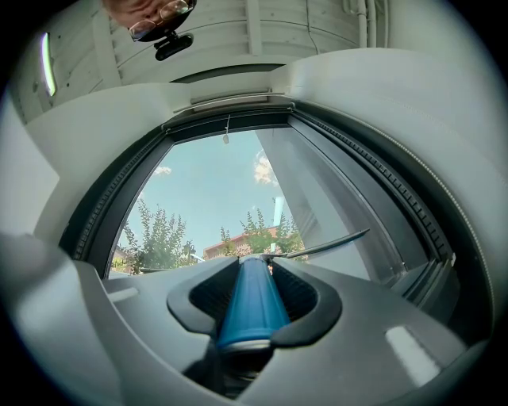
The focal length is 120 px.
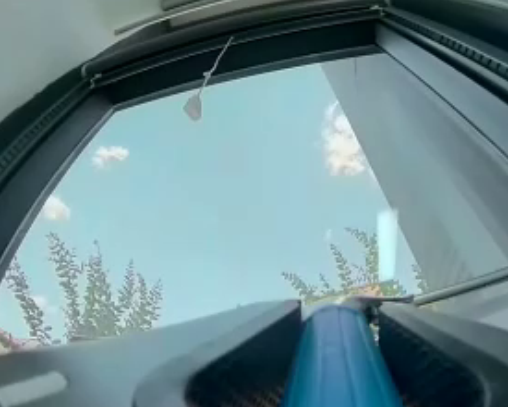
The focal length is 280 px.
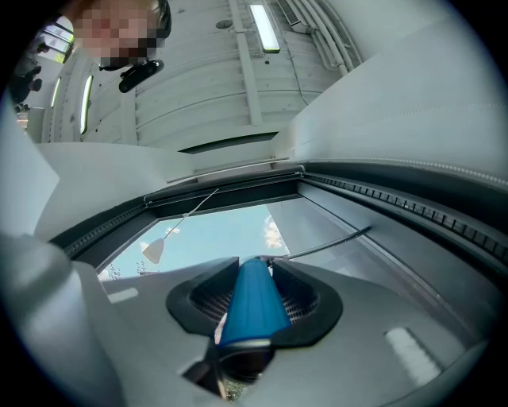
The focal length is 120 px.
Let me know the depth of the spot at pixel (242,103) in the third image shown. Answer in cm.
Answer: 120.4
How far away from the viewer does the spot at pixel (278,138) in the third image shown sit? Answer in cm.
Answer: 86.0
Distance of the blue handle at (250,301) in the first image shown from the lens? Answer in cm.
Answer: 5.7
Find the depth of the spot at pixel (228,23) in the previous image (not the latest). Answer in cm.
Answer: 50.9
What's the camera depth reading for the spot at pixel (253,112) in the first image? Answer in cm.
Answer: 50.2
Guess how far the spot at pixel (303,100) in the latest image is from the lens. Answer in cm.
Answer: 125.0
